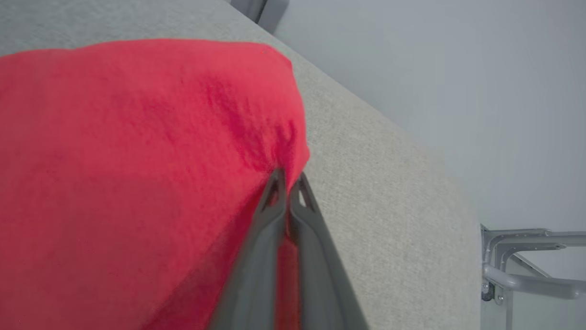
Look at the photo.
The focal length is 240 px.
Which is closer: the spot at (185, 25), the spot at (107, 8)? the spot at (107, 8)
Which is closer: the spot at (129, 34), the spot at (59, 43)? the spot at (59, 43)
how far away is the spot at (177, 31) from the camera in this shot ~0.191 m
